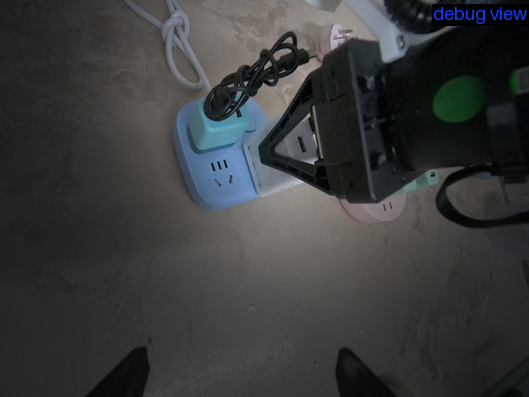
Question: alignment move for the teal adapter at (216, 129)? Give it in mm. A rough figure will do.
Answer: 18mm to the left and 54mm up

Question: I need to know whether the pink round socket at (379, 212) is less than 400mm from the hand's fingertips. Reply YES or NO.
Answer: YES

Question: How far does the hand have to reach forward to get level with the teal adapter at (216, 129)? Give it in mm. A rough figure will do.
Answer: about 121mm

